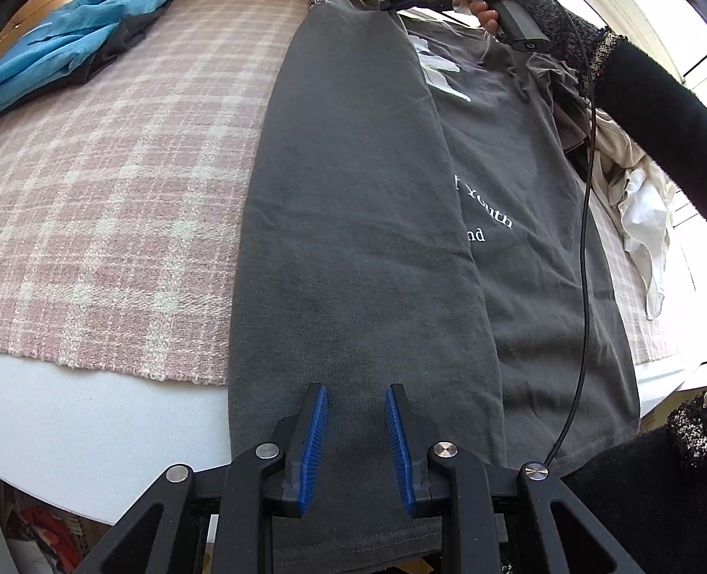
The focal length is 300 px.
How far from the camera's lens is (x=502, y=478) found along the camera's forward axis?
0.063 metres

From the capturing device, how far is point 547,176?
262 millimetres

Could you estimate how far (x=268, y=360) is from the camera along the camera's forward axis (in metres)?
0.117

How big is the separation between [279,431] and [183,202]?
4.80 inches

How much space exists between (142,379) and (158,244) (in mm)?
64

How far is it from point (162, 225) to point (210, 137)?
6.8cm

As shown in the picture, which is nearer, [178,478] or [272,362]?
[178,478]

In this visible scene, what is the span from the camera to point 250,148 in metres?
0.162

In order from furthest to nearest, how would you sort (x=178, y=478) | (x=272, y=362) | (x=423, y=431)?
(x=272, y=362) > (x=423, y=431) > (x=178, y=478)

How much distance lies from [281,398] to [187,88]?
0.744 feet

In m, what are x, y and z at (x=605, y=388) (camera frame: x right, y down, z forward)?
(0.224, 0.085, 0.188)

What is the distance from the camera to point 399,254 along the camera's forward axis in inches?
6.00

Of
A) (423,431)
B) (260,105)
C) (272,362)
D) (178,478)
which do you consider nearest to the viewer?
(178,478)

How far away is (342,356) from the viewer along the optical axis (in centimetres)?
12.5

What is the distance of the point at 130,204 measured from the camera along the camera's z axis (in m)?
0.125

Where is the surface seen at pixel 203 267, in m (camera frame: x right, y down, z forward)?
(-0.069, -0.010, 0.128)

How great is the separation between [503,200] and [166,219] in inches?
9.14

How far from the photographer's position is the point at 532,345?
6.65 inches

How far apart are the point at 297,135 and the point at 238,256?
0.291ft

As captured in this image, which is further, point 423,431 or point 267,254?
point 267,254

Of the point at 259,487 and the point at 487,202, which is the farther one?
the point at 487,202

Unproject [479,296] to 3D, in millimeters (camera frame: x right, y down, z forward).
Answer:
(68, 5, 154)

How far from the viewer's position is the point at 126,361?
0.101m
